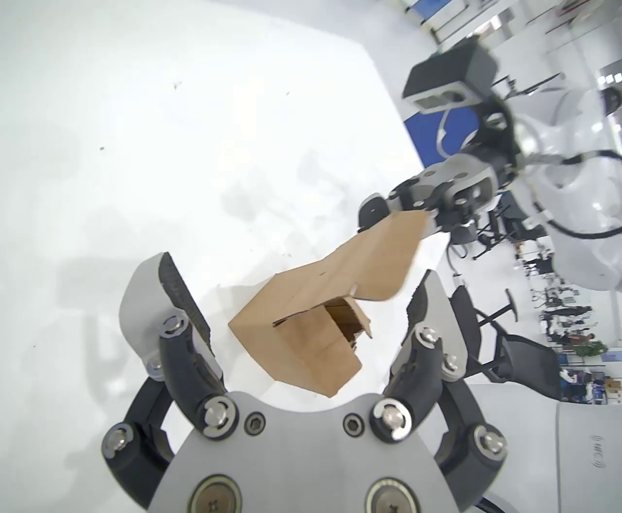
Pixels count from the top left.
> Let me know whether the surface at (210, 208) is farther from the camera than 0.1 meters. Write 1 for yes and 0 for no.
1
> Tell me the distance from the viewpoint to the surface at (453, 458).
0.060 meters
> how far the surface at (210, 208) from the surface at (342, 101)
0.387 meters
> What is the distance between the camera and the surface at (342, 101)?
0.455 meters
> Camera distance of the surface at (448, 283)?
2.406 meters
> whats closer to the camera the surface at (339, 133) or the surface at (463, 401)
The surface at (463, 401)
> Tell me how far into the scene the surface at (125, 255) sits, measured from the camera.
0.181 meters
